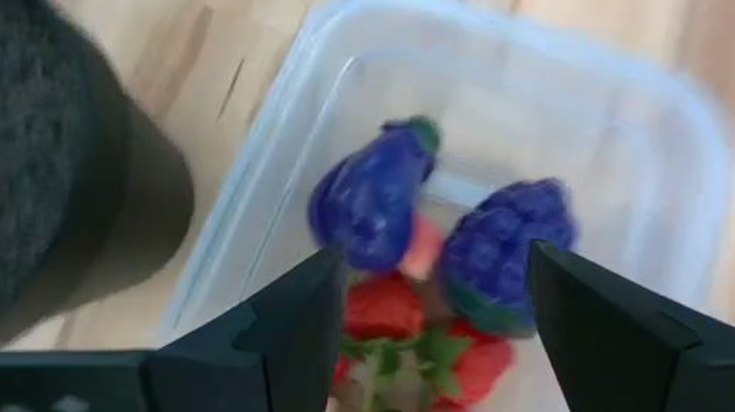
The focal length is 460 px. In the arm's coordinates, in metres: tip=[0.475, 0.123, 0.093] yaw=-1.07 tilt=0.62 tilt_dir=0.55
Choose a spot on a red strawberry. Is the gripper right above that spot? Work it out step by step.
Red strawberry: pixel (384, 316)
Where the gripper would land: (425, 277)
Offset right in the picture ≈ -0.015 m
Offset up in the picture ≈ -0.015 m
Picture right, in the arm's axes = (cos(yaw), sin(yaw)) = (cos(-1.07), sin(-1.07)) = (0.480, -0.877)
Picture up, in the arm's axes = (-sin(yaw), cos(yaw)) = (0.877, 0.480)
Move = offset right × picture right + offset up × picture up = -0.015 × (0.480, -0.877) + (-0.015) × (0.877, 0.480) = (-0.020, 0.006) m
Goal = tip + move = (0.475, 0.123) + (-0.020, 0.006) = (0.455, 0.129) m
Distance to move = √((-0.020)² + 0.006²) = 0.021 m
Lined up (within 0.02 m)? 0.021 ≥ 0.02, so no
